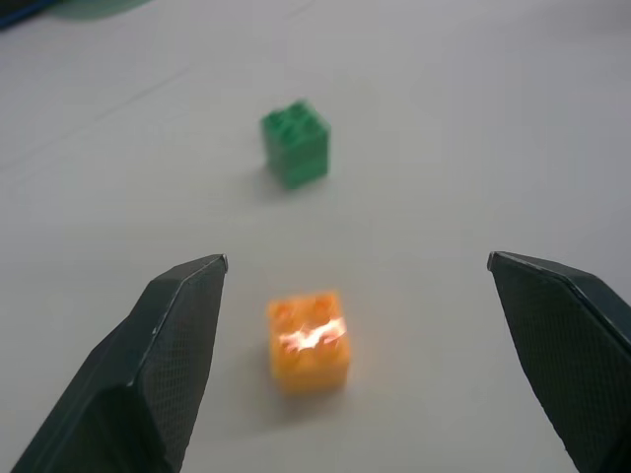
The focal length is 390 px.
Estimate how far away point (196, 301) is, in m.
0.079
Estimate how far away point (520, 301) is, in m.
0.087
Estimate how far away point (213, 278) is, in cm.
9.2
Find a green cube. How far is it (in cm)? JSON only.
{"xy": [297, 133], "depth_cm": 22.8}
